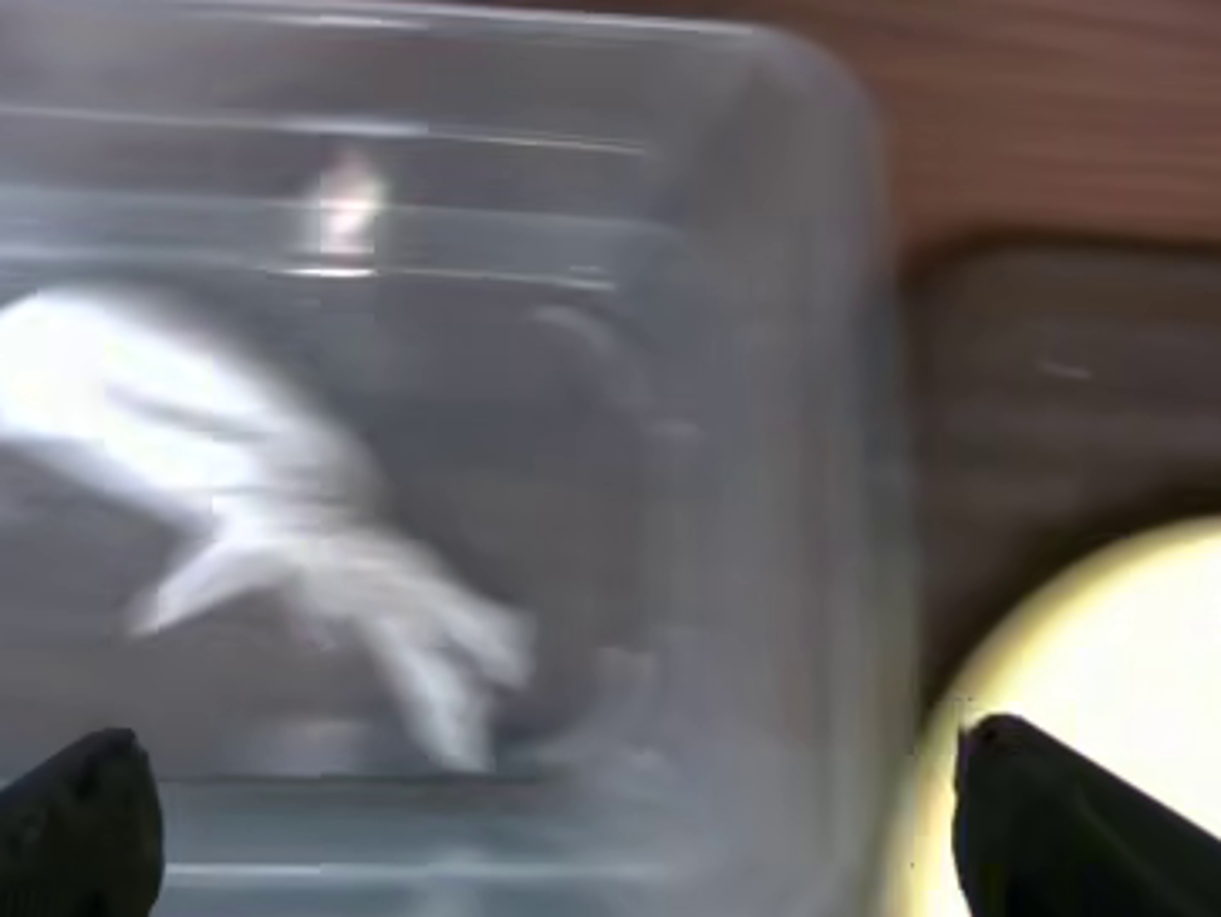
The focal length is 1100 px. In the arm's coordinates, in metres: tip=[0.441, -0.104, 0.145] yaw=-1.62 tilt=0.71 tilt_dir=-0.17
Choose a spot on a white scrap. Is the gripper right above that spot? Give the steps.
White scrap: at (251, 514)
Where the gripper would land: (473, 715)
Error right in the picture ≈ -0.046 m
Error up in the picture ≈ 0.039 m
Picture right, in the arm's axes = (cos(yaw), sin(yaw)) = (cos(-1.62), sin(-1.62)) = (-0.049, -0.999)
Picture up, in the arm's axes = (-sin(yaw), cos(yaw)) = (0.999, -0.049)
Move = error right × picture right + error up × picture up = -0.046 × (-0.049, -0.999) + 0.039 × (0.999, -0.049) = (0.041, 0.044) m
Target = tip + move = (0.441, -0.104) + (0.041, 0.044) = (0.482, -0.060) m
Length of the move = √(0.041² + 0.044²) = 0.060 m
Lined up (within 0.02 m)? 0.060 ≥ 0.02, so no
